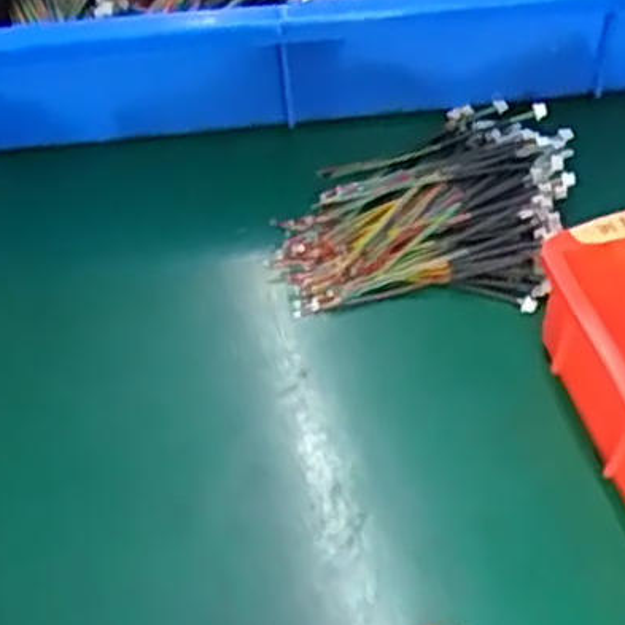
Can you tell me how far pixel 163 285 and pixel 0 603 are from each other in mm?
148

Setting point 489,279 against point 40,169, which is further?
point 40,169

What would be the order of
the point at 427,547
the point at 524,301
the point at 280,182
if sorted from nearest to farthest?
the point at 427,547 < the point at 524,301 < the point at 280,182

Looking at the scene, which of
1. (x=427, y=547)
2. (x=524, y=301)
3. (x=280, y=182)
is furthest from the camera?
(x=280, y=182)

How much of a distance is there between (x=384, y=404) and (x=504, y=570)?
0.085 metres

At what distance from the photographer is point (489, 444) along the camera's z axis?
0.406 meters

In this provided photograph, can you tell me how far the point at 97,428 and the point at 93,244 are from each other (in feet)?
0.315

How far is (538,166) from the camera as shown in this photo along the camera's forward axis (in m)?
0.472

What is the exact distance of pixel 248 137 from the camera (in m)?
0.516

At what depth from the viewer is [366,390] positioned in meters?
0.428

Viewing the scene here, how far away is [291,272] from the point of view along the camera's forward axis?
18.12 inches

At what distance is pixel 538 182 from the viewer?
469mm

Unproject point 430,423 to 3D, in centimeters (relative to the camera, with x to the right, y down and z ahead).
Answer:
(4.7, 4.4, 41.6)

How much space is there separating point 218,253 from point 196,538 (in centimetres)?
13.6

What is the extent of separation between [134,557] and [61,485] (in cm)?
4.0

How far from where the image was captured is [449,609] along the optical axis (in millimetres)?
369

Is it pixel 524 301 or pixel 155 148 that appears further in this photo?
pixel 155 148

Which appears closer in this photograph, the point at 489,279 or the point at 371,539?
the point at 371,539

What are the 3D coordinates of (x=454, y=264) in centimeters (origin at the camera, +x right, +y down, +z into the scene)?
(6.3, -2.1, 45.6)

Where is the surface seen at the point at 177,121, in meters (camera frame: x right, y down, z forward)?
(-0.066, -0.094, 0.511)

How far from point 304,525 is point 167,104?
21.7 centimetres

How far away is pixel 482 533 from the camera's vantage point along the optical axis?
0.382m

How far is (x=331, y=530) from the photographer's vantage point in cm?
39.2
